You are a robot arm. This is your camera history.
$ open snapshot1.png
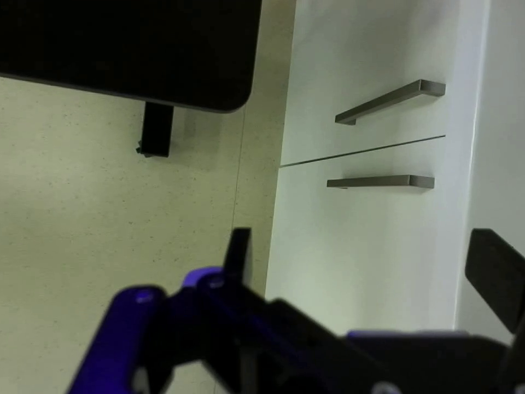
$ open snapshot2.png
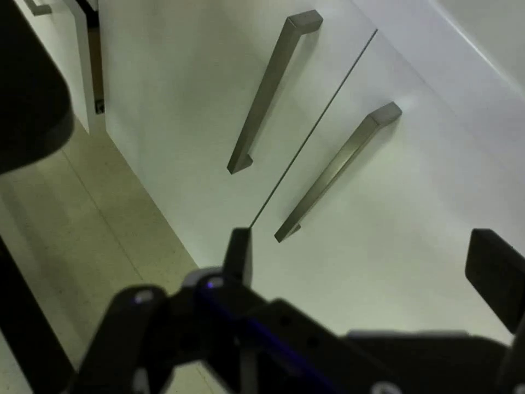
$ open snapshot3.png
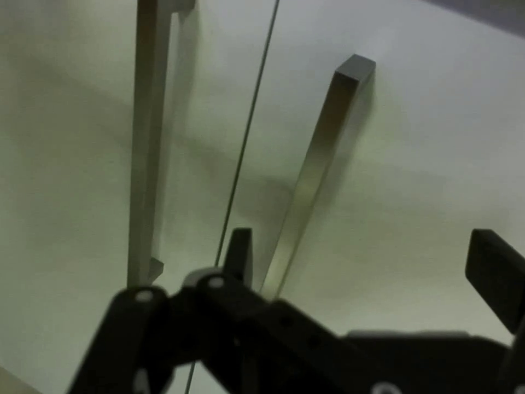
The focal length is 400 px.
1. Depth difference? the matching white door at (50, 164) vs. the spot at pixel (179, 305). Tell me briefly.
Roughly 24.9 centimetres farther from the camera.
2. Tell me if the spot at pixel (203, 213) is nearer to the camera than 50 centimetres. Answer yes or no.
Yes.
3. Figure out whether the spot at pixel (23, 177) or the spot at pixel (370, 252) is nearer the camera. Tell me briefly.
The spot at pixel (370, 252) is nearer the lens.
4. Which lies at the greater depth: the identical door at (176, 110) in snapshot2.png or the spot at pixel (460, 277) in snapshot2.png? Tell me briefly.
It's the identical door at (176, 110) in snapshot2.png.
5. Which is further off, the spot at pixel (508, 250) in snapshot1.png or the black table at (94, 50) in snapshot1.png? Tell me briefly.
The black table at (94, 50) in snapshot1.png lies farther out.
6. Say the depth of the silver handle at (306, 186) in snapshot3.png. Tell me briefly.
The silver handle at (306, 186) in snapshot3.png sits about 21.4 centimetres away.
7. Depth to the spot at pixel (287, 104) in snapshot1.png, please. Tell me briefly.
114.0 centimetres.
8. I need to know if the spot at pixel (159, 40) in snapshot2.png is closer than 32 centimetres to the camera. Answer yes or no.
No.
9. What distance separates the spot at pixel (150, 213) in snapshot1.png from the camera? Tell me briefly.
116.6 centimetres or so.
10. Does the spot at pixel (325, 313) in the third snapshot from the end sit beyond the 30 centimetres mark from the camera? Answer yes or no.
Yes.
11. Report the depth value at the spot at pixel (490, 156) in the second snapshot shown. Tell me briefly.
Maybe 27.2 centimetres.
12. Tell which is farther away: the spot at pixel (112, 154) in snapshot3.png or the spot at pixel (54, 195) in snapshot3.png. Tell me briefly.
The more distant is the spot at pixel (54, 195) in snapshot3.png.
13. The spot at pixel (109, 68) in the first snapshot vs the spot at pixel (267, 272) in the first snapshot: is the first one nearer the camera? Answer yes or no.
Yes.
